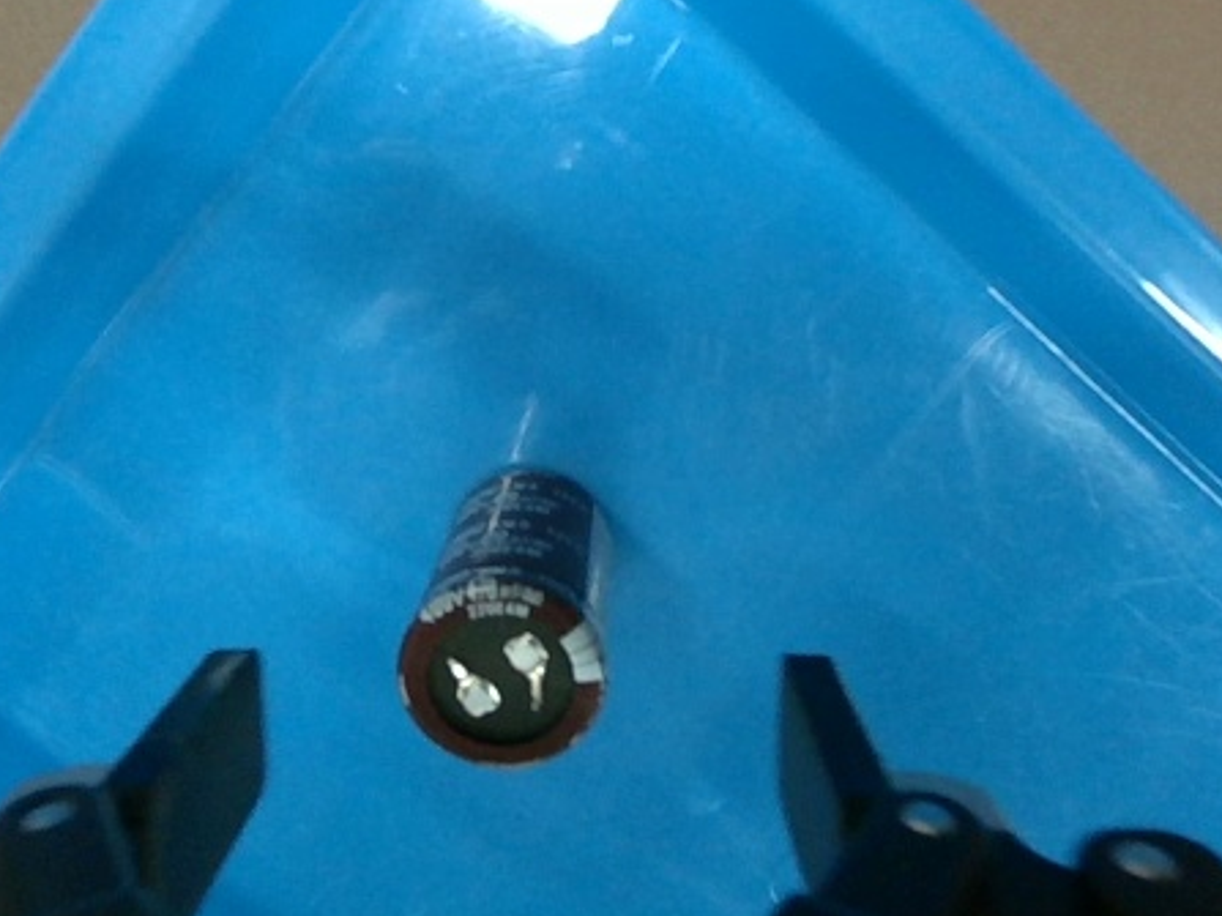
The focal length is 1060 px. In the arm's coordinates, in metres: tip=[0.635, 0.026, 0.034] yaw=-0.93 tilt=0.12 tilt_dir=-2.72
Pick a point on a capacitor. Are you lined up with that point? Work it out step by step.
Capacitor: pixel (515, 605)
Spot straight below the gripper: (519, 729)
Offset right in the image: about 0.001 m
Offset up in the image: about 0.024 m
Image right, in the arm's axes = (cos(yaw), sin(yaw)) = (cos(-0.93), sin(-0.93)) = (0.598, -0.802)
Image up, in the arm's axes = (-sin(yaw), cos(yaw)) = (0.802, 0.598)
Move = offset right * image right + offset up * image up = 0.001 * (0.598, -0.802) + 0.024 * (0.802, 0.598) = (0.020, 0.014) m
Target = tip + move = (0.635, 0.026) + (0.020, 0.014) = (0.655, 0.040) m
Distance to move = sqrt(0.020^2 + 0.014^2) = 0.024 m
Lined up (within 0.02 m)? 0.024 >= 0.02, so no
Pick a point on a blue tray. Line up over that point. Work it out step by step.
Blue tray: pixel (110, 209)
Spot straight below the gripper: (519, 729)
Offset right in the image: about -0.067 m
Offset up in the image: about 0.080 m
Image right, in the arm's axes = (cos(yaw), sin(yaw)) = (cos(-0.93), sin(-0.93)) = (0.598, -0.802)
Image up, in the arm's axes = (-sin(yaw), cos(yaw)) = (0.802, 0.598)
Move = offset right * image right + offset up * image up = -0.067 * (0.598, -0.802) + 0.080 * (0.802, 0.598) = (0.024, 0.102) m
Target = tip + move = (0.635, 0.026) + (0.024, 0.102) = (0.659, 0.128) m
Distance to move = sqrt(0.024^2 + 0.102^2) = 0.105 m
Already lined up (within 0.02 m)? 0.105 >= 0.02, so no
